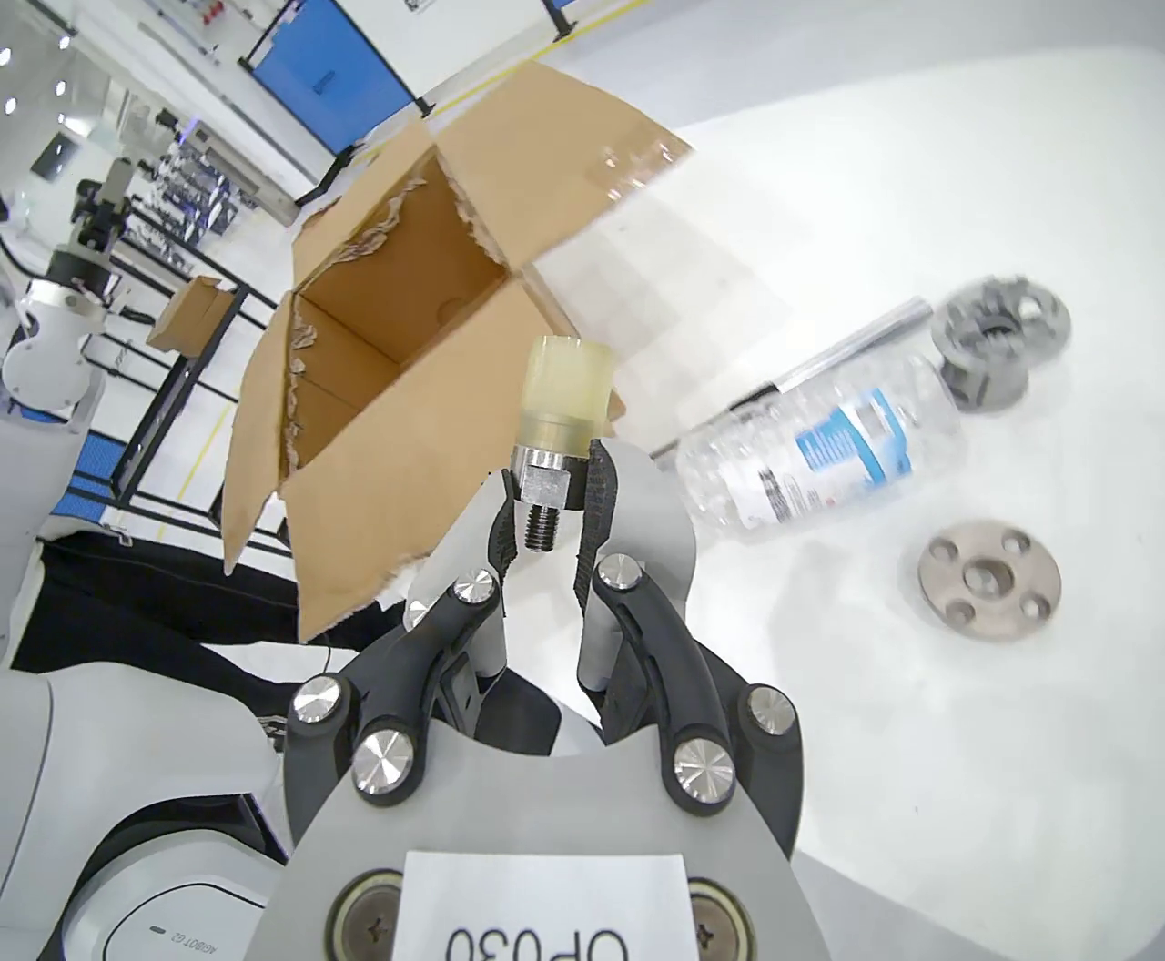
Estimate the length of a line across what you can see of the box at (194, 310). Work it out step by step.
Actual size ≈ 25.4 cm
Edges: (170, 350), (215, 279)
Size in pixels = √((215 - 170)² + (350 - 279)²) = 84 px
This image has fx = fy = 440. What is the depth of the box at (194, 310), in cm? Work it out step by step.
Depth = focal length · actual size / size in pixels = 440 · 25.4 / 84 = 133.0 cm
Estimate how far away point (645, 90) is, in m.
1.710
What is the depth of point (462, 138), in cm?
38.5
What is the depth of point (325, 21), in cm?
277.8
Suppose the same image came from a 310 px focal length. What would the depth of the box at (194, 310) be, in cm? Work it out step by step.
Depth = focal length · actual size / size in pixels = 310 · 25.4 / 84 = 93.7 cm
